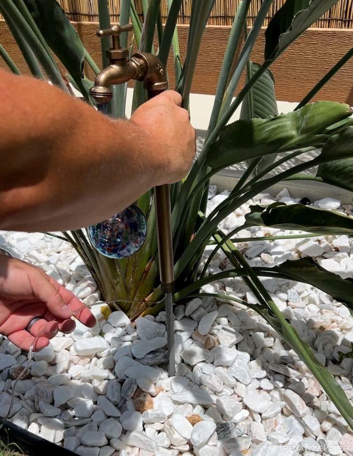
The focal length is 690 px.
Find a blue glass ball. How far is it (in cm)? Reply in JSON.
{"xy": [120, 233], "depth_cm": 106.1}
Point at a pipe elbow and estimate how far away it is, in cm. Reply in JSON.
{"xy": [152, 71], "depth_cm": 98.0}
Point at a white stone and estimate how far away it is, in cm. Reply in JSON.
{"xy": [193, 397], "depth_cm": 126.8}
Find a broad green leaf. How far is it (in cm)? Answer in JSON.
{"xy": [260, 106], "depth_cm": 146.3}
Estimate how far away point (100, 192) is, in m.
0.802
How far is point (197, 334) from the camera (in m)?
1.405
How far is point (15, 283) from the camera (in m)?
1.115
